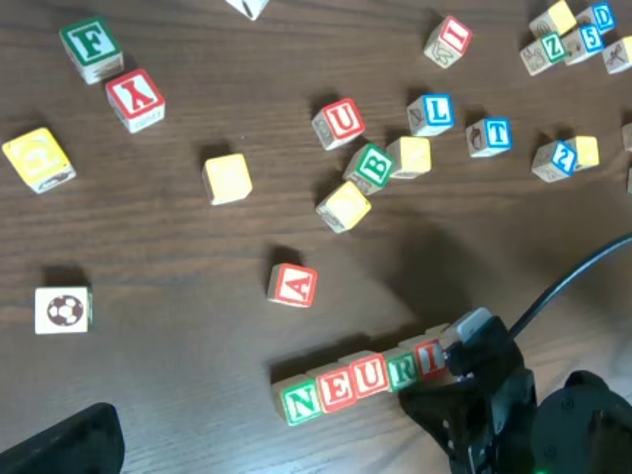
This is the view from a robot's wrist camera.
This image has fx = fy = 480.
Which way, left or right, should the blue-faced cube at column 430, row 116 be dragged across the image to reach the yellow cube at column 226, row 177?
left
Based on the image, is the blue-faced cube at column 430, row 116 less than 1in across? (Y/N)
N
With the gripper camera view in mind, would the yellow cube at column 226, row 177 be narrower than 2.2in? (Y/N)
Y
